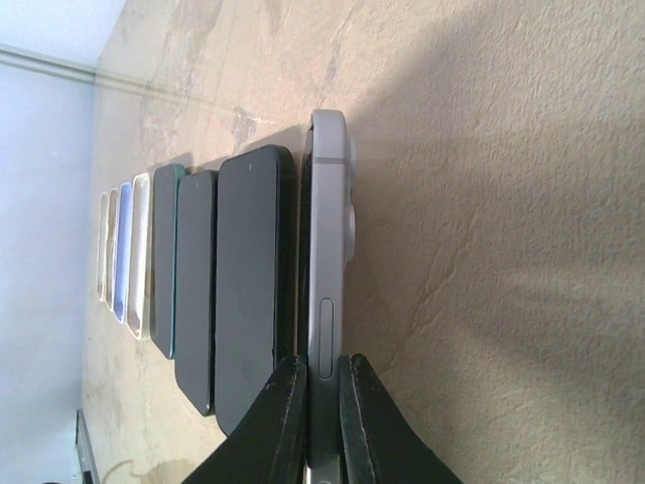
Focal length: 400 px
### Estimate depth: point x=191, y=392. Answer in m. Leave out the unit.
0.249

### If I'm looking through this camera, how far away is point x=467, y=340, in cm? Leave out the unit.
10.3

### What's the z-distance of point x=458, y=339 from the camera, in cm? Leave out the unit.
10.5

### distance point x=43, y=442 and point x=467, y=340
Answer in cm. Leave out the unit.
105.3

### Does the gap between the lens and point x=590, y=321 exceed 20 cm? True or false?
false

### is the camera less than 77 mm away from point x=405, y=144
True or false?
false

